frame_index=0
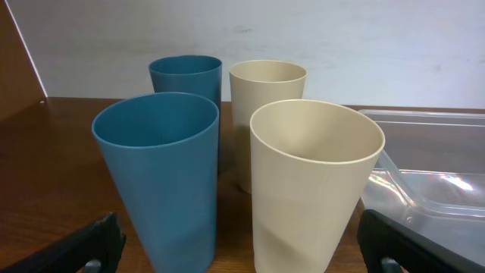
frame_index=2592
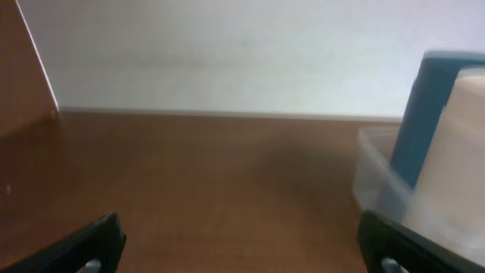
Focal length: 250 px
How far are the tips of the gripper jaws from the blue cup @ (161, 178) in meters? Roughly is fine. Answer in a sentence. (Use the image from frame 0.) I estimate 0.08 m.
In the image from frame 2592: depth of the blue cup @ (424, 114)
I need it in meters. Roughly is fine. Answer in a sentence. It's 0.25 m away.
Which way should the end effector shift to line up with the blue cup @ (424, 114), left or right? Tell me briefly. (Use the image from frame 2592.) Should be right.
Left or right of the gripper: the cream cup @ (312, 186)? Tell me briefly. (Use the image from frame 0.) Right, I think.
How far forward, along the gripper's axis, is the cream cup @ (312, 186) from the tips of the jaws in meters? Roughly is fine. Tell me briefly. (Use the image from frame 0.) About 0.04 m along the axis.
